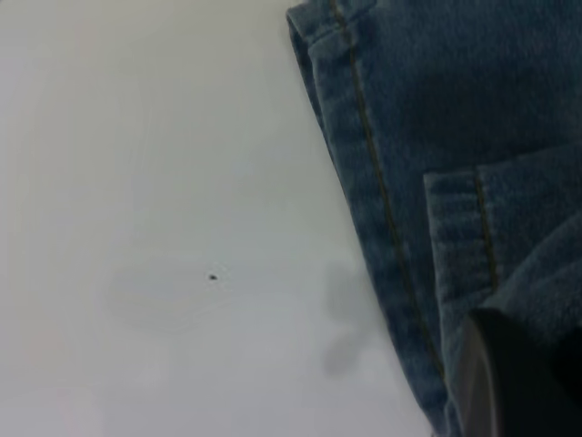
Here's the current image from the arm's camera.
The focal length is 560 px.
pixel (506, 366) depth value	10.2 centimetres
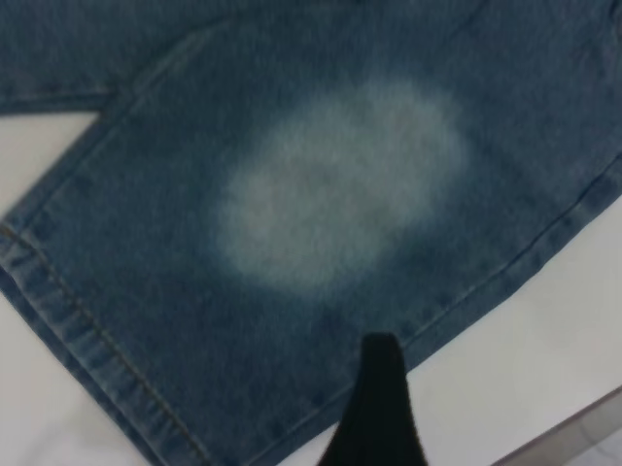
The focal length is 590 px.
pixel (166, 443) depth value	27.5 centimetres
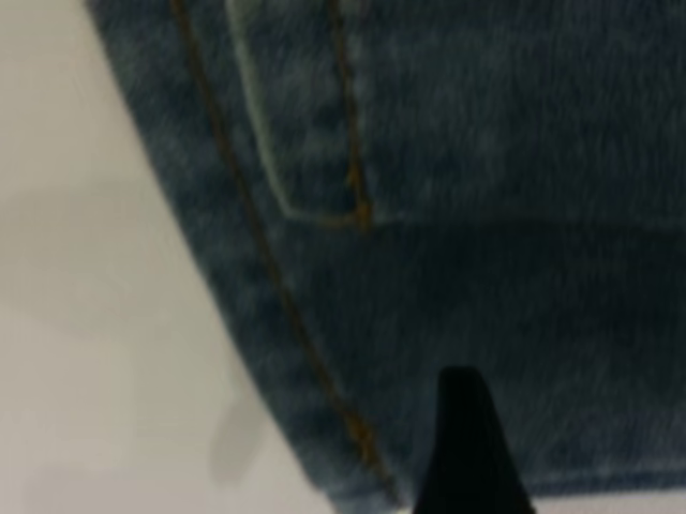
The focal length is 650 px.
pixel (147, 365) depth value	14.8 centimetres
